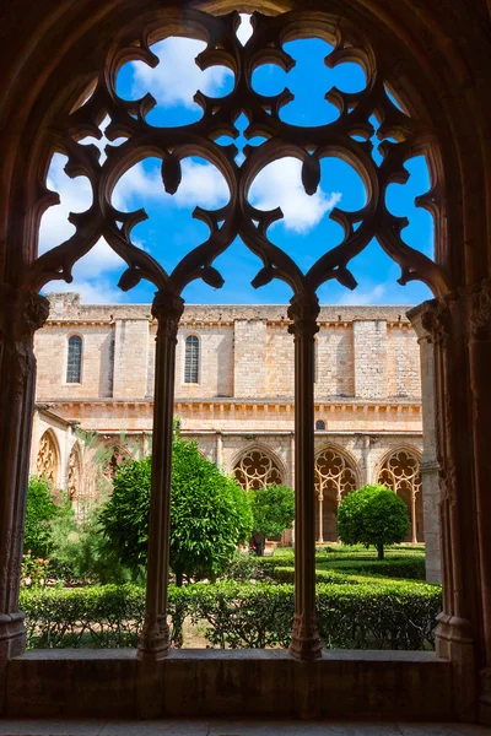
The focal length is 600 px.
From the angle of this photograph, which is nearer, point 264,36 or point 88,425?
point 264,36

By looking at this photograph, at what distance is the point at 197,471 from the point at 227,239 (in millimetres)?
3475

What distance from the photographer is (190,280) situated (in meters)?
3.08

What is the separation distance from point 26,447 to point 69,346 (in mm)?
23561

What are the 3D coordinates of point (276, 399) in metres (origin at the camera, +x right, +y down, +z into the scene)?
(1.17, 1.17, 22.50)

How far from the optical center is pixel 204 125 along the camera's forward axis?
3.28 metres

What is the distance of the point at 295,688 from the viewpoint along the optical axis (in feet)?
8.80

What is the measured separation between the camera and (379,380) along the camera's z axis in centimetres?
2497

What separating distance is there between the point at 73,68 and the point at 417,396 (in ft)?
73.9

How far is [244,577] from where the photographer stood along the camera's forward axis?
888cm

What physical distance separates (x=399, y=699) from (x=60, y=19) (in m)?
3.73

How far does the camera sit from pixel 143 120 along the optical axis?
3.29 meters

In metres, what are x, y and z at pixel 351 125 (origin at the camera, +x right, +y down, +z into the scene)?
(0.58, -1.33, 3.29)

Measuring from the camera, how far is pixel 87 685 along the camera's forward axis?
2684mm

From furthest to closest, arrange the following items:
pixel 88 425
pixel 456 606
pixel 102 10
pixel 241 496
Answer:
pixel 88 425
pixel 241 496
pixel 102 10
pixel 456 606

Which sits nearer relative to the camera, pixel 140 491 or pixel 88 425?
pixel 140 491

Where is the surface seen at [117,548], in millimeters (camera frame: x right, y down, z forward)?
(-1199, 1693, 5629)

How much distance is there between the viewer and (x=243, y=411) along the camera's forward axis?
74.9 ft

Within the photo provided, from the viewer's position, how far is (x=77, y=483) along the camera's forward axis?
1504 centimetres

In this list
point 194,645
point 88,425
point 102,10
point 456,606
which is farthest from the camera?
point 88,425

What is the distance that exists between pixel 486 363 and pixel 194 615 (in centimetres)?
258

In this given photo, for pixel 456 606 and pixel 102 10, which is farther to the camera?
pixel 102 10

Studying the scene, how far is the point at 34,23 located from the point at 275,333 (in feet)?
74.4
